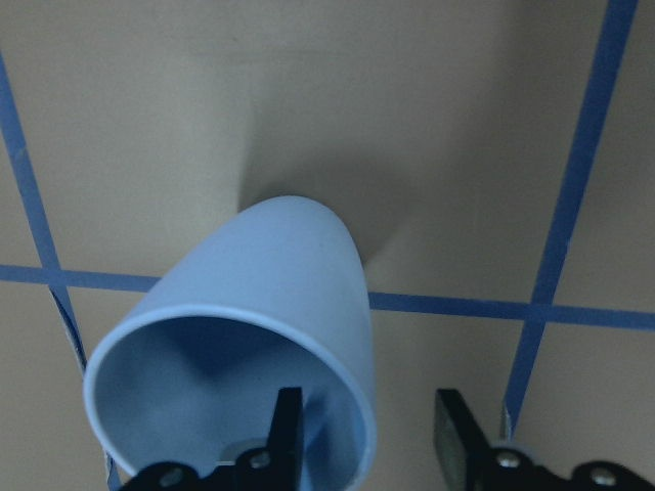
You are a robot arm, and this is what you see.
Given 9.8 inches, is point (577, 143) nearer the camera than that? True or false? True
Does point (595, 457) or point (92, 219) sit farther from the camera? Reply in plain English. Point (595, 457) is further.
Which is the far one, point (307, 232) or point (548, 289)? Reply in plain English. Point (548, 289) is the more distant one.
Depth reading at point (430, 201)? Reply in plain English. It's about 8.0 inches away.
